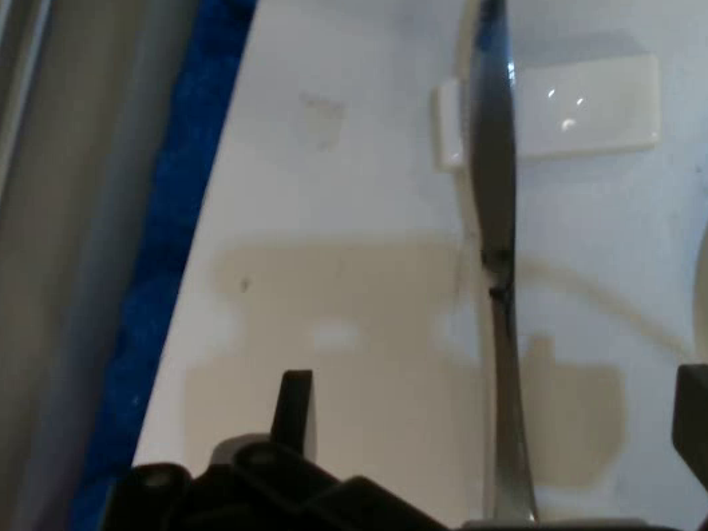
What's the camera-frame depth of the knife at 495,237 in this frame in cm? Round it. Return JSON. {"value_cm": 29}
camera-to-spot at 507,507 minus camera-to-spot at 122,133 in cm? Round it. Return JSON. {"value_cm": -24}
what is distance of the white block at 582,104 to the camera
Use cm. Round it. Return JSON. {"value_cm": 28}
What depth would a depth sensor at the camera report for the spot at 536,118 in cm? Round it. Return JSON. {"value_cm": 28}
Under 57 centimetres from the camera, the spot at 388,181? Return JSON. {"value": true}
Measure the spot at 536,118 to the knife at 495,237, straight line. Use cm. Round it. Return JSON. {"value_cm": 4}
